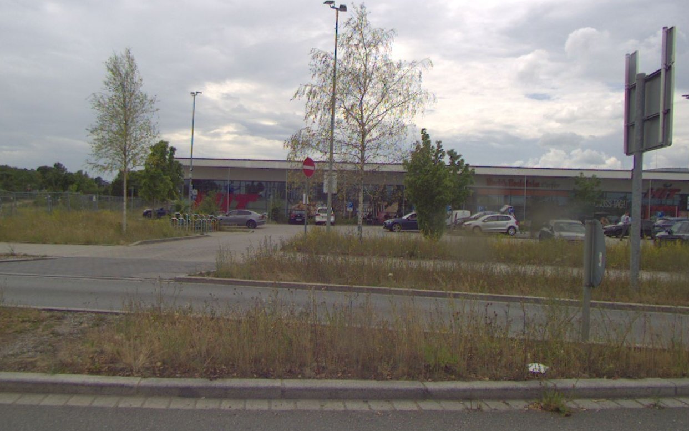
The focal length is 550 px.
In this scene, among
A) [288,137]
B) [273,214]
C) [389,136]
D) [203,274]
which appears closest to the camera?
[203,274]

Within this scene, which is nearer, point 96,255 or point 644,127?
point 644,127

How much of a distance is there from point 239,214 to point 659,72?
113 ft

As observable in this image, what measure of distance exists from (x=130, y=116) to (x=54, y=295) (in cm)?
1361

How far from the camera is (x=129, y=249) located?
46.7 ft

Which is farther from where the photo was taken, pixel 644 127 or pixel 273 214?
pixel 273 214

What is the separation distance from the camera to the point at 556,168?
199 feet

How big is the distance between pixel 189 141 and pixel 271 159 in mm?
16301

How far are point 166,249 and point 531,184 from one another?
57218mm

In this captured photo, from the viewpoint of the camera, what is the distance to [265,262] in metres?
11.4

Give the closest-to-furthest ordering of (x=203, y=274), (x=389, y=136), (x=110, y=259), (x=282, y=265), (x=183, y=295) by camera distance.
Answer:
1. (x=183, y=295)
2. (x=203, y=274)
3. (x=282, y=265)
4. (x=110, y=259)
5. (x=389, y=136)

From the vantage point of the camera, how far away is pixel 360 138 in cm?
1866

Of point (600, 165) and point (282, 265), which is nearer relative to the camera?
point (282, 265)

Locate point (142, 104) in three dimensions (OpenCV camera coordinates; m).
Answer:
(-7.56, -4.00, 19.70)

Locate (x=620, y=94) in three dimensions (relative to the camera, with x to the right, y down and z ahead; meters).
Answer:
(5.74, -2.44, 12.09)

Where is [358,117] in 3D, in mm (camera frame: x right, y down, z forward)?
(382, -2968, 17284)

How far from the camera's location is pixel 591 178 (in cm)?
5880

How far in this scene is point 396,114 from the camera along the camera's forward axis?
1837 cm

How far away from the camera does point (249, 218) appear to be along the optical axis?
4226 cm

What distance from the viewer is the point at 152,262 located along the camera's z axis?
12.0m

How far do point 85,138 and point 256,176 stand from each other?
44595 millimetres

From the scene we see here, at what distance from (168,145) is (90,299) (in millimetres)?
33362

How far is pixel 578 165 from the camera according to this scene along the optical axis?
6069 cm
